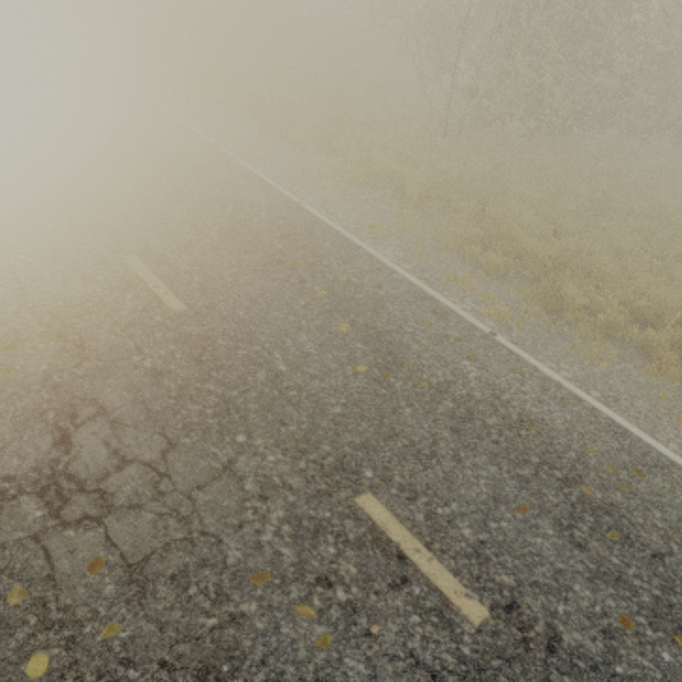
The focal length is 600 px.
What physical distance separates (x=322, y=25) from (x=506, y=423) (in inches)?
1304

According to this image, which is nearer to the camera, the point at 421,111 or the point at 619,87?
the point at 619,87

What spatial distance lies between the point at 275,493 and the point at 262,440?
0.69 m

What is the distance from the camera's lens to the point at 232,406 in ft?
19.7

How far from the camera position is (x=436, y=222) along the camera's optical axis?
12182 millimetres

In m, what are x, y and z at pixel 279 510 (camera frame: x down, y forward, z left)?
(1.39, 4.88, 0.49)

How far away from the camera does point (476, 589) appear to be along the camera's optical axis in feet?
14.2

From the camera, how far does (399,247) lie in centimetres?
1097

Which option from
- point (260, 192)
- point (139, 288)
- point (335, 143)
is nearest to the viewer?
point (139, 288)

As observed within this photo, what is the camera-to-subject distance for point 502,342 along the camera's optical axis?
26.6 feet

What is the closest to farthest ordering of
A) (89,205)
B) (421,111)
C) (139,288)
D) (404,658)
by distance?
(404,658) < (139,288) < (89,205) < (421,111)

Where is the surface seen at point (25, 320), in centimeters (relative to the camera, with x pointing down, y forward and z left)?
(-13, 690, 317)

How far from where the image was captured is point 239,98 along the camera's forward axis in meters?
18.5

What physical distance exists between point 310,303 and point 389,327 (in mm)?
1067

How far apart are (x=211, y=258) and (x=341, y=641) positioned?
19.8 feet

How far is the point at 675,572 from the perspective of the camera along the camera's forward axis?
467 cm

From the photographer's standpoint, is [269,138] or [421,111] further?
[421,111]

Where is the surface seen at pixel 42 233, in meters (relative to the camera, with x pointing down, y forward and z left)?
(-1.25, 8.69, 3.70)

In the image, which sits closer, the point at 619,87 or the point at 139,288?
the point at 139,288

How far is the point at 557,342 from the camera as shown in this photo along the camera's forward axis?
8.67m

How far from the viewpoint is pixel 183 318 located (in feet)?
24.0

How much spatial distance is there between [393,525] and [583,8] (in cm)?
1645

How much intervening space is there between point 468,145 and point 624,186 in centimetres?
458
